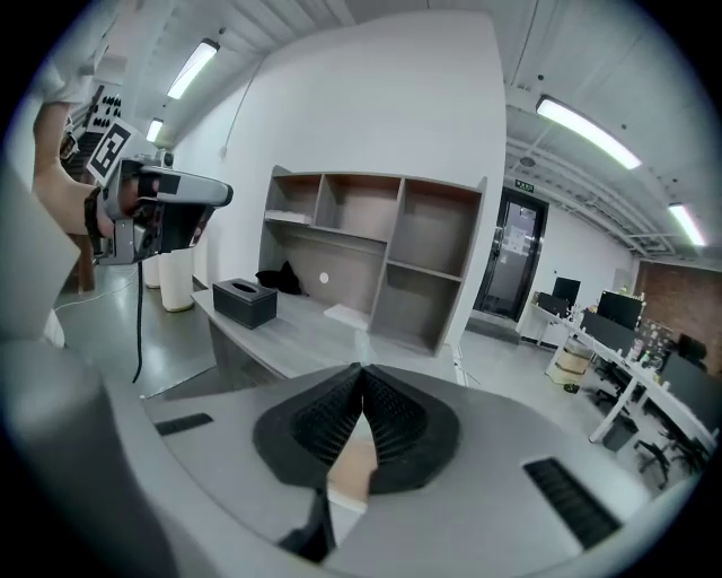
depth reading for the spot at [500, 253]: 108.3 in
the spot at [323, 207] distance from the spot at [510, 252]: 142.2 in
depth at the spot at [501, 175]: 18.8 in
